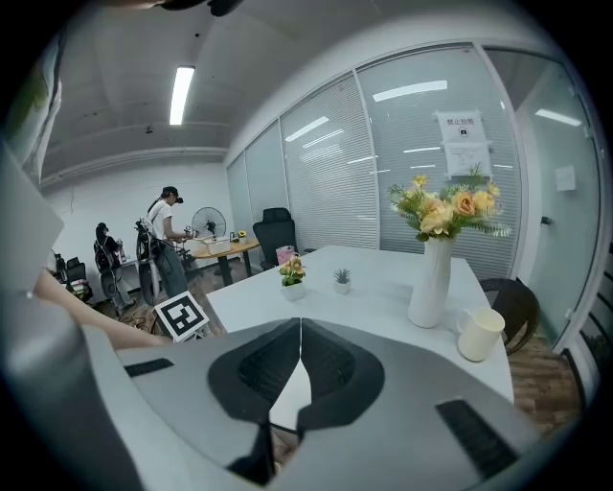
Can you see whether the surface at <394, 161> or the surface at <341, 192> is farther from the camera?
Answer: The surface at <341, 192>
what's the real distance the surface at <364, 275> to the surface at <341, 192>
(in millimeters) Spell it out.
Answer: Eight hundred eighty-eight millimetres
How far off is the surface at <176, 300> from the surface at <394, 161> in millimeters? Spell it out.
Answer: One thousand three hundred twenty-seven millimetres
